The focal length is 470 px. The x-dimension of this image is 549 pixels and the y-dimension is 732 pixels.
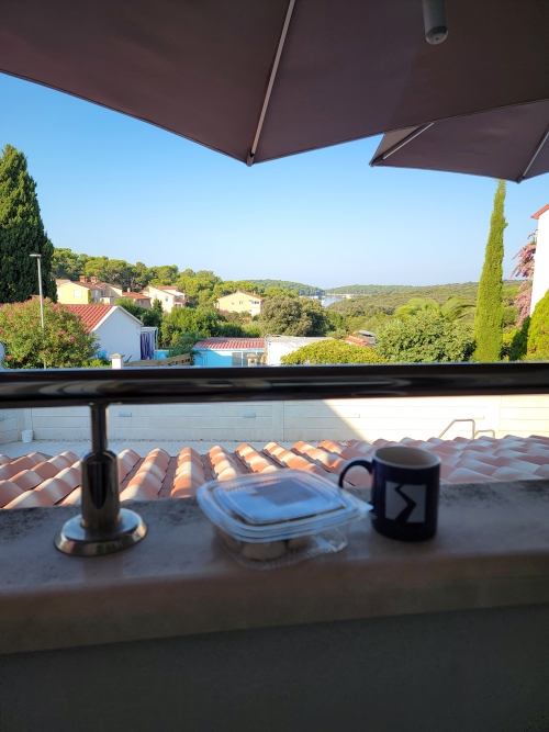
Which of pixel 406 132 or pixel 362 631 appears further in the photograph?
pixel 406 132

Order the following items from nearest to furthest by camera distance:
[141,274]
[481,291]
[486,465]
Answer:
1. [486,465]
2. [481,291]
3. [141,274]

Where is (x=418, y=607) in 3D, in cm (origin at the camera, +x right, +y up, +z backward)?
(17, -29, -56)

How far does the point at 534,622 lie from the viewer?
1.97 ft

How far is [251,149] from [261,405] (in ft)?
21.4

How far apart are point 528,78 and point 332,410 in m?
6.58

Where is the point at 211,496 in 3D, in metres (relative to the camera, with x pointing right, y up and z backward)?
(-0.09, -0.18, -0.63)

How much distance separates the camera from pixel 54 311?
48.9ft

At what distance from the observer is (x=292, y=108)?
2117 mm

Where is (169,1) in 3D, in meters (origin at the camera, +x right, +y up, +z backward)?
(-0.36, 1.27, -1.62)

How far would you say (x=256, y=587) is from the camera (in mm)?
520

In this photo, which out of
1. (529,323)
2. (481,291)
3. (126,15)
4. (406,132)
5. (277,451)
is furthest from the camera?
(481,291)

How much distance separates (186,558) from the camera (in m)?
0.55

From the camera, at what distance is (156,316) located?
96.3 ft

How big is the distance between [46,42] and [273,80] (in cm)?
87

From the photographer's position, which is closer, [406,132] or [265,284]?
[406,132]

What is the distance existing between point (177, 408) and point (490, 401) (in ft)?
18.1

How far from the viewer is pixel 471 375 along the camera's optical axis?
635mm

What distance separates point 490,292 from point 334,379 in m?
14.2

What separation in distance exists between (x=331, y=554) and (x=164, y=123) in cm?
227

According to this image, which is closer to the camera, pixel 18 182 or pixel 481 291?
pixel 481 291

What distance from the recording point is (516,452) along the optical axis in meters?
2.62

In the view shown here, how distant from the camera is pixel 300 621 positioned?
53 cm
